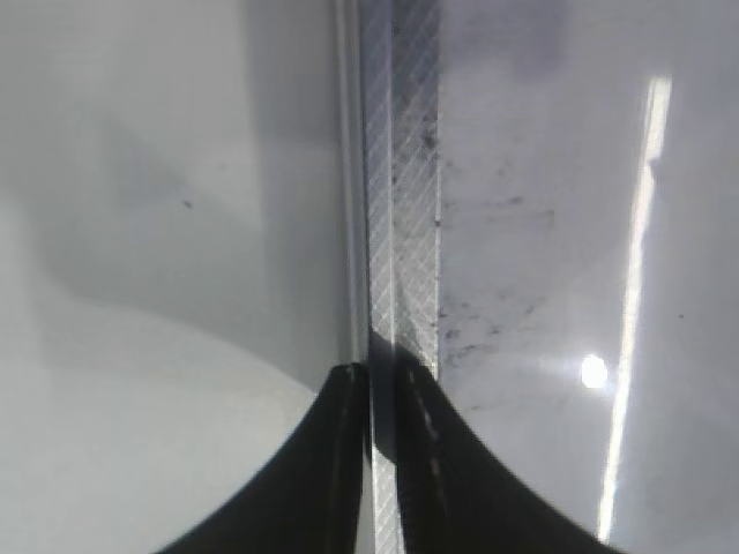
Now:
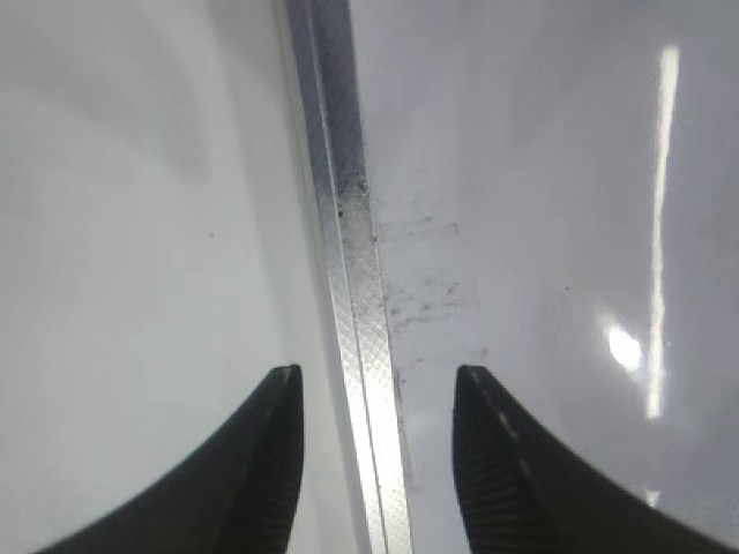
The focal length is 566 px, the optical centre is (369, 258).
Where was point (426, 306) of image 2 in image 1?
[495, 328]
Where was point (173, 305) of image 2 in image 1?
[121, 302]
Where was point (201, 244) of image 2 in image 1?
[172, 210]
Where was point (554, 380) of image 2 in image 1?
[642, 438]
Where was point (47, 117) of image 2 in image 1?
out of view
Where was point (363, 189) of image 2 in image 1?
[430, 145]
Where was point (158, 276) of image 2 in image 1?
[99, 255]
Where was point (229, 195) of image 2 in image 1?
[222, 136]
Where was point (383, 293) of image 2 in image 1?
[439, 307]
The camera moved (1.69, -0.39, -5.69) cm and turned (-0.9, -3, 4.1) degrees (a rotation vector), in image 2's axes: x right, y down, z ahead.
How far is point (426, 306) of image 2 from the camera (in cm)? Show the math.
Same point in image 1: (495, 328)
Lens distortion: small
Corrected for the turn = (495, 328) rotated by (0.9, 3, -4.1) degrees = (531, 310)
Shift in x = 531 - 426 = 105 px
Pixels from centre = 531 - 369 = 162 px
Depth = (focal length · move right - pixels from centre · move ahead) / shift = (566 · 1.69 - 162 · (-5.69)) / 105 = (956.54 - (-921.78)) / 105 = 1878.32 / 105 = 17.9 cm
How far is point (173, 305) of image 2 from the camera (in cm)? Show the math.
Same point in image 1: (121, 302)
Lens distortion: small
Corrected for the turn = (121, 302) rotated by (0.9, 3, -4.1) degrees = (159, 308)
Shift in x = 159 - 173 = -14 px
Pixels from centre = 159 - 369 = -210 px
Depth = (focal length · move right - pixels from centre · move ahead) / shift = (566 · 1.69 - (-210) · (-5.69)) / (-14) = (956.54 - 1194.9) / (-14) = -238.36 / (-14) = 17.0 cm
